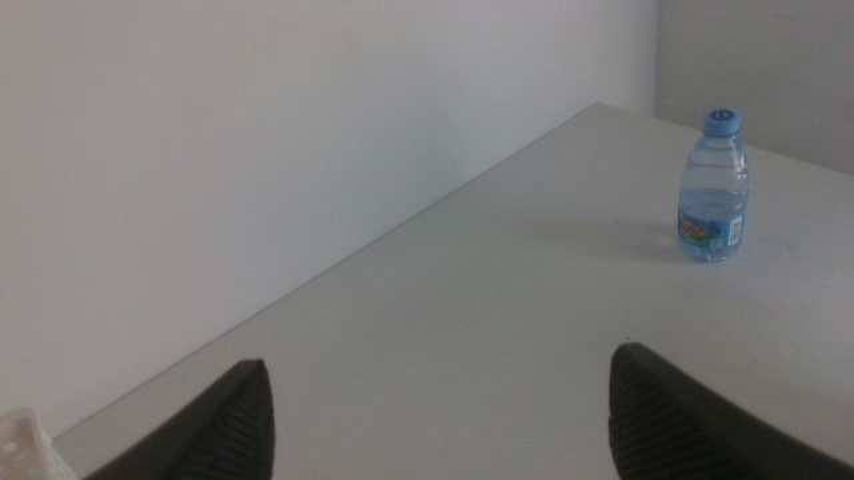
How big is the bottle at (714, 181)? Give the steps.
Actual span ≈ 15.9 cm
Edge pixels: (709, 260), (719, 109)
Span in pixels = √((719 - 709)² + (260 - 109)²) = 151 px
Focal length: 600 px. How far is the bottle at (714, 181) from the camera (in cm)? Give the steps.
Depth = focal length × actual span / span in pixels = 600 × 15.9 / 151 = 63.2 cm
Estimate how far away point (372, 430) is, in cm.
57.1
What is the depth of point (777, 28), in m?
0.853
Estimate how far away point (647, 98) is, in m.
1.028
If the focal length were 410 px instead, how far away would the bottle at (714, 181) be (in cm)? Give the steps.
Depth = focal length × actual span / span in pixels = 410 × 15.9 / 151 = 43.2 cm
